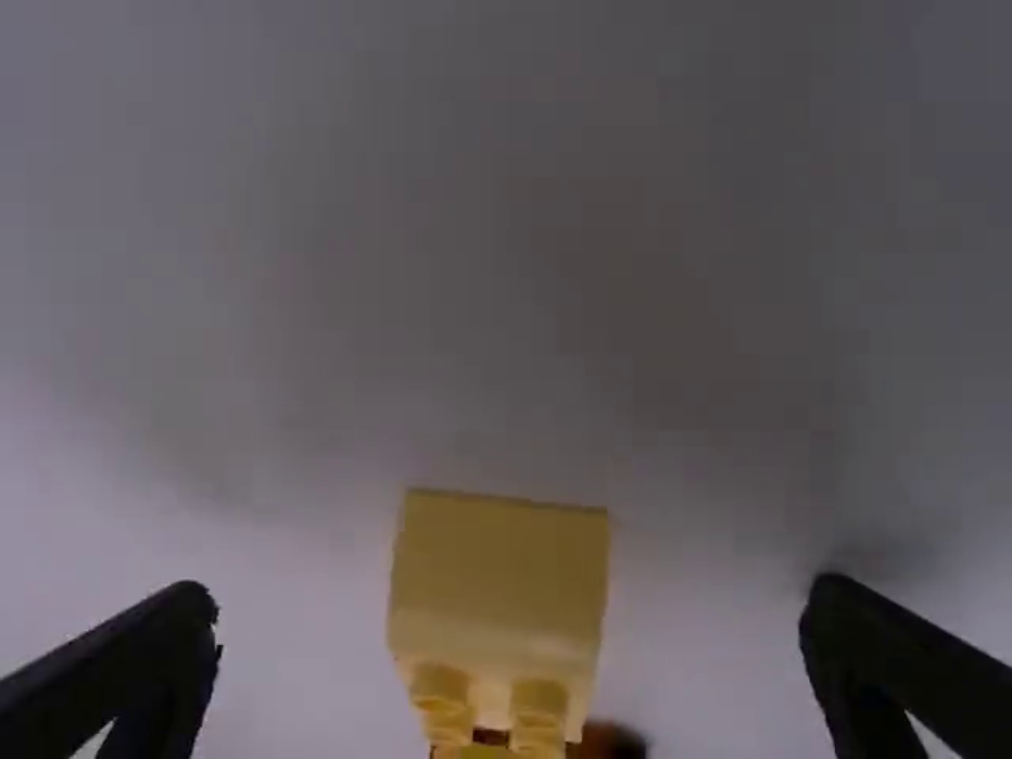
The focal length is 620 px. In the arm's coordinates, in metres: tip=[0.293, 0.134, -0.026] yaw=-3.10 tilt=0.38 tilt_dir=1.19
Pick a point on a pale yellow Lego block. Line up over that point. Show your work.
Pale yellow Lego block: at (498, 577)
Going straight down, the gripper lands at: (512, 614)
Gap right in the image ~ -0.003 m
Gap up in the image ~ 0.007 m
Image right, in the arm's axes = (cos(yaw), sin(yaw)) = (cos(-3.10), sin(-3.10)) = (-0.999, -0.042)
Image up, in the arm's axes = (-sin(yaw), cos(yaw)) = (0.042, -0.999)
Move = gap right * image right + gap up * image up = -0.003 * (-0.999, -0.042) + 0.007 * (0.042, -0.999) = (0.003, -0.007) m
Goal = tip + move = (0.293, 0.134) + (0.003, -0.007) = (0.296, 0.127) m
Distance to move = sqrt(0.003**2 + (-0.007)**2) = 0.008 m
Lined up already (within 0.02 m)? 0.008 < 0.02, so yes
